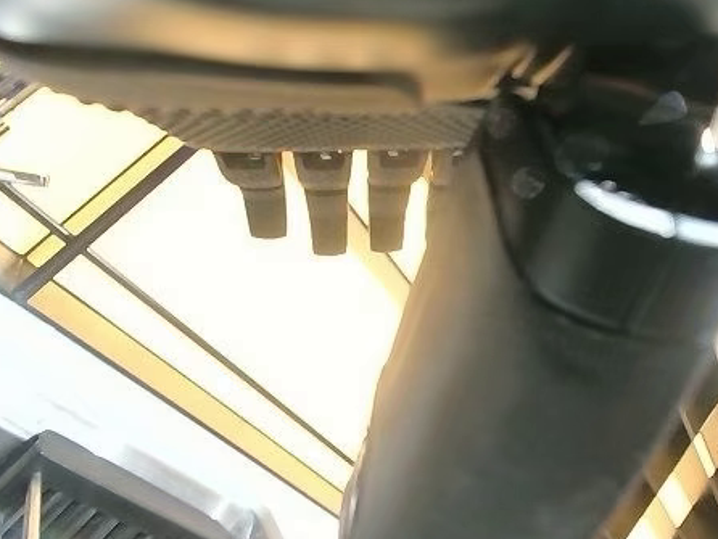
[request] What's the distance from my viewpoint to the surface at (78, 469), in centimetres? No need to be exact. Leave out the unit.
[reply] 36
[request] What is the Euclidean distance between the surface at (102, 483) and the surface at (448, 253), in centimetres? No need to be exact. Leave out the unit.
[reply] 40
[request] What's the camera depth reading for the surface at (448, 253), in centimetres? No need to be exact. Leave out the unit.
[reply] 6
